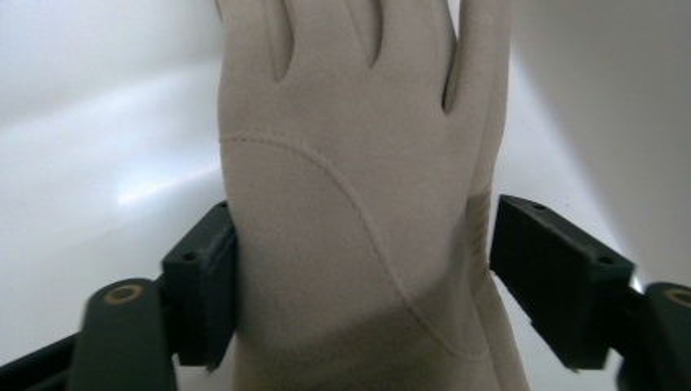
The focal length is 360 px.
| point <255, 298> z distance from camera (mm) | 73 |
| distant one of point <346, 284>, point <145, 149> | point <145, 149> |
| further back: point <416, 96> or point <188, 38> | point <188, 38> |
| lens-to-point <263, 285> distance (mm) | 72 |
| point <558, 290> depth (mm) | 72 |
